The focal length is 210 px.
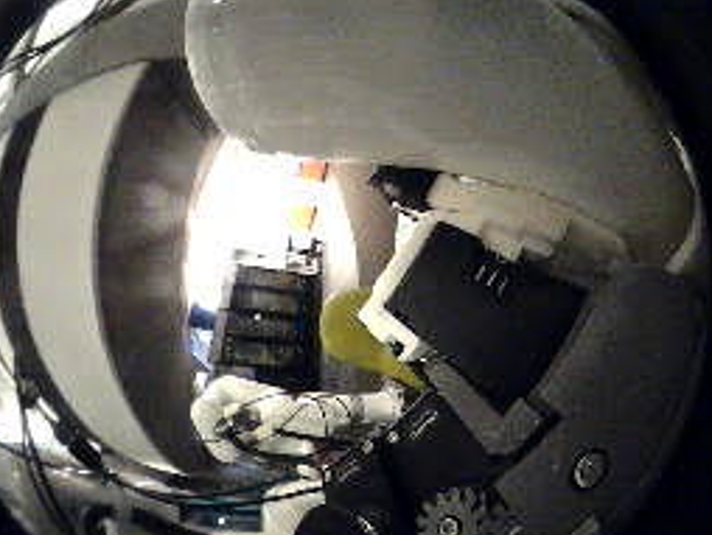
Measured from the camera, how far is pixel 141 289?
1383mm

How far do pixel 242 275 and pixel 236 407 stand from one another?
12.375 feet

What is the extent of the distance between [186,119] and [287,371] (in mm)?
4009

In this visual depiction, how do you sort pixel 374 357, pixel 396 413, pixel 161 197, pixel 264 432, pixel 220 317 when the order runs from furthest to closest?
pixel 220 317 > pixel 161 197 > pixel 374 357 > pixel 396 413 > pixel 264 432

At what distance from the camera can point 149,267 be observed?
1501 millimetres

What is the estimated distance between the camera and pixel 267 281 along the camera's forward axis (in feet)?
12.425

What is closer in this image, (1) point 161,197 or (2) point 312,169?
(1) point 161,197

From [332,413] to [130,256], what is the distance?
1.994 meters

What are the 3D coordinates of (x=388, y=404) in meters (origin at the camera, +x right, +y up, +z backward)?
(0.119, -0.450, -0.627)

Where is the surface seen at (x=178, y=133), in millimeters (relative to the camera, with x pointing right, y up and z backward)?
(-1680, 1387, -1430)

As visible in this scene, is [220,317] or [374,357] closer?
[374,357]

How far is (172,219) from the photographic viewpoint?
180.5 cm

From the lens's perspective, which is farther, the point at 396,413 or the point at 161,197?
the point at 161,197

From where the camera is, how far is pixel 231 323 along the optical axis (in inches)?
130.62

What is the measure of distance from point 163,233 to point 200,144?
3.988 feet

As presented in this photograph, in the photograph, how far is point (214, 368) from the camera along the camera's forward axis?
9.579 ft

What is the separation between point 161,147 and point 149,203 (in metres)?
0.530

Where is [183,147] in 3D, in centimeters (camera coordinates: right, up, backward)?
(-176.3, 133.9, -162.7)

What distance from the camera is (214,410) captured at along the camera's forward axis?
0.373 metres

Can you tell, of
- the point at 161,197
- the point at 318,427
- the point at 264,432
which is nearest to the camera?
the point at 264,432

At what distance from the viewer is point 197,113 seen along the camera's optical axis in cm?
163.6

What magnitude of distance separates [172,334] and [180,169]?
2077mm

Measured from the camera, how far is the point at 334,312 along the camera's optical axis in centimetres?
113.9
